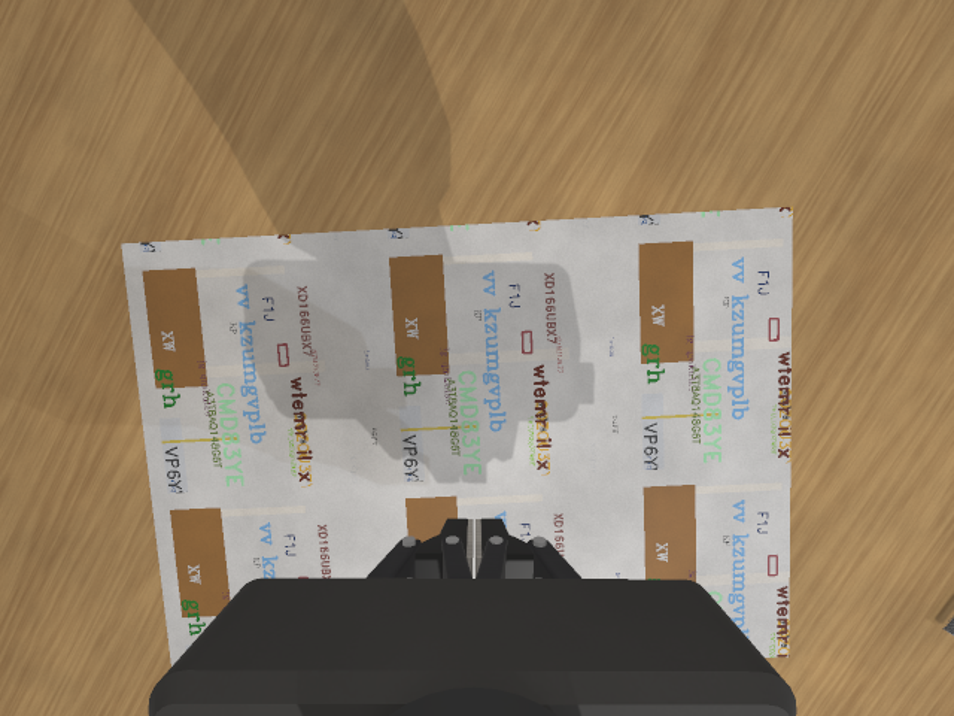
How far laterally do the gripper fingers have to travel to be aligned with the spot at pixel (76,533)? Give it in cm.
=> 18.8 centimetres left
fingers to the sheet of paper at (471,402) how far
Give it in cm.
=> 5.6 centimetres
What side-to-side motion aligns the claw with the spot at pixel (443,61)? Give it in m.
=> 0.013 metres left
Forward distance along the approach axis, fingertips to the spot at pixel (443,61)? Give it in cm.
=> 2.7 centimetres
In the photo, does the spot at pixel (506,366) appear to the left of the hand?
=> Nope
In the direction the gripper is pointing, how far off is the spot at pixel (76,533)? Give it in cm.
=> 2.9 centimetres
